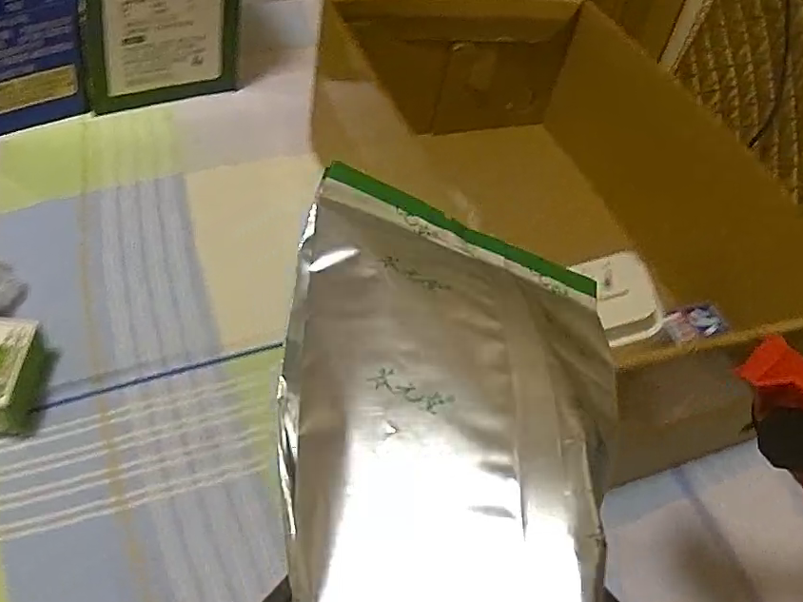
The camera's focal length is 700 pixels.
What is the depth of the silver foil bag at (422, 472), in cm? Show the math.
Real size ≈ 5.4 cm
Opposite edges: (281, 463), (604, 485)
Apparent size = √((604 − 281)² + (485 − 463)²) = 324 px
Depth = focal length × real size ÷ apparent size = 700 × 5.4 ÷ 324 = 11.7 cm
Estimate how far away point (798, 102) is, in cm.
75.3
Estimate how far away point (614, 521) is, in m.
0.39
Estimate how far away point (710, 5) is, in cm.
81.5
